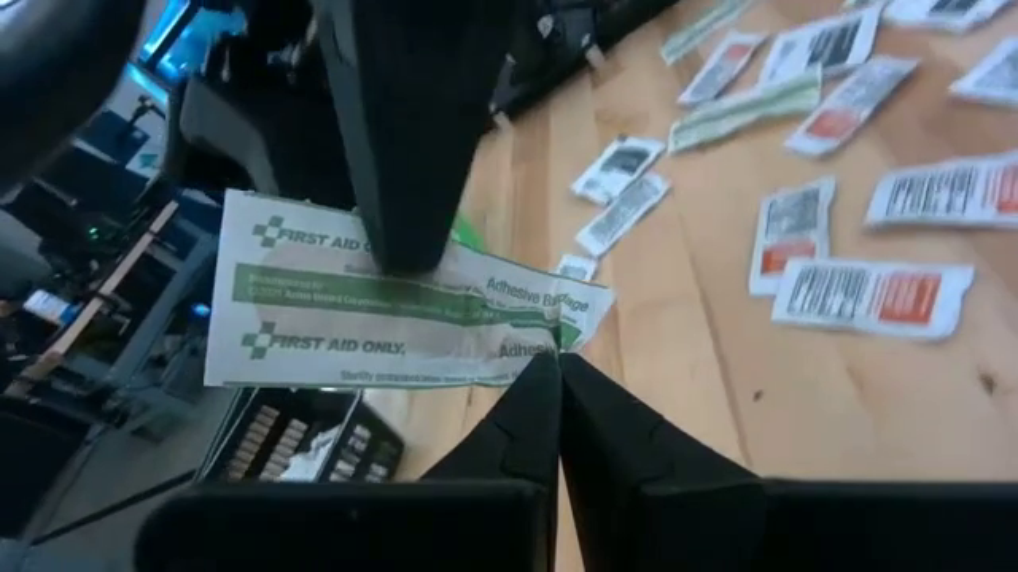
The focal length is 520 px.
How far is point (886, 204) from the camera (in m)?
0.209
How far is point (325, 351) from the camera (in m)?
0.100
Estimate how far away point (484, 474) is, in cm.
5.9
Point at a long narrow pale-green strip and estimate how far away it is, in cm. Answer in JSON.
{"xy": [786, 97], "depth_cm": 28.2}
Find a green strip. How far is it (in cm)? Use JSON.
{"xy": [271, 286], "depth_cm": 9.6}
